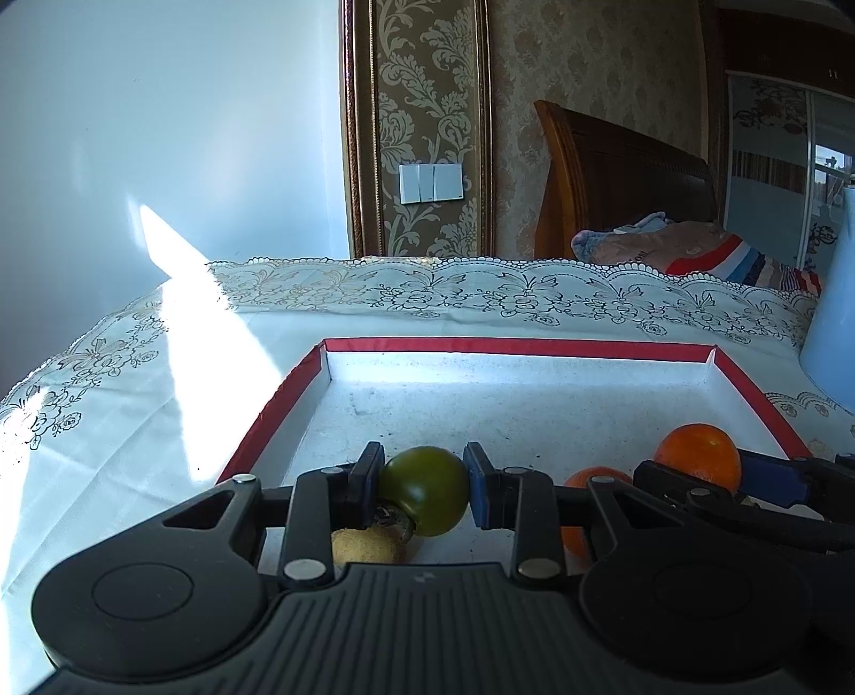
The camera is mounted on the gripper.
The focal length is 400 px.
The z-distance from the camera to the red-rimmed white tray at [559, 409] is 26 cm.
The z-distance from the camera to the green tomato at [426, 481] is 12 cm.
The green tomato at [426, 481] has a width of 3 cm.
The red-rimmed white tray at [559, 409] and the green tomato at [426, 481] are 16 cm apart.
